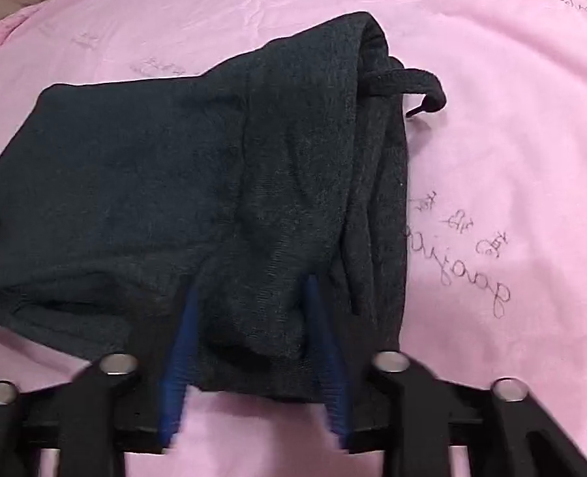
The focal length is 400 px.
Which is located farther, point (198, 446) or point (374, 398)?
point (198, 446)

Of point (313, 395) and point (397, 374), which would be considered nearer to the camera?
point (397, 374)

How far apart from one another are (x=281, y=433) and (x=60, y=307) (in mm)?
119

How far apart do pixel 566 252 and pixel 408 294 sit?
0.206 ft

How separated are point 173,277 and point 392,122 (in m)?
0.10

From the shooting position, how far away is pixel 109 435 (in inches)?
2.33

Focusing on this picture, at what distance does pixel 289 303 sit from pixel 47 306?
0.13 m

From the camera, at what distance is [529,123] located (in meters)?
0.15

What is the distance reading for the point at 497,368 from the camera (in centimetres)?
11.8

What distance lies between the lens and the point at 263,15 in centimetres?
24.7

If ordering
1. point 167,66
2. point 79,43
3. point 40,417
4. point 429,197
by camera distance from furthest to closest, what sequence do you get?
point 79,43, point 167,66, point 429,197, point 40,417

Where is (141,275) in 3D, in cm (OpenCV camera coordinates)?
(-6.0, 1.6, 15.2)

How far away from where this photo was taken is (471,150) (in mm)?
152

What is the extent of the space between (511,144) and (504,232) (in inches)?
1.58

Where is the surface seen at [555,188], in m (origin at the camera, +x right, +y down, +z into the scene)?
(0.104, -0.016, 0.134)

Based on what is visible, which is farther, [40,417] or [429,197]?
[429,197]

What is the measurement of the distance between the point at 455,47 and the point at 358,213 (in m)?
0.12

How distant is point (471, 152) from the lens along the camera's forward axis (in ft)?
0.50

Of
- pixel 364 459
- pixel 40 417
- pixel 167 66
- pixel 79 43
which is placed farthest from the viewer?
pixel 79 43

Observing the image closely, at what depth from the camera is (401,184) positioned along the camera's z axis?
0.15m

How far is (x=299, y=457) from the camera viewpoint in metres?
0.13

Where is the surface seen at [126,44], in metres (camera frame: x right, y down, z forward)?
(-0.146, -0.169, 0.303)

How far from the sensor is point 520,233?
133 millimetres
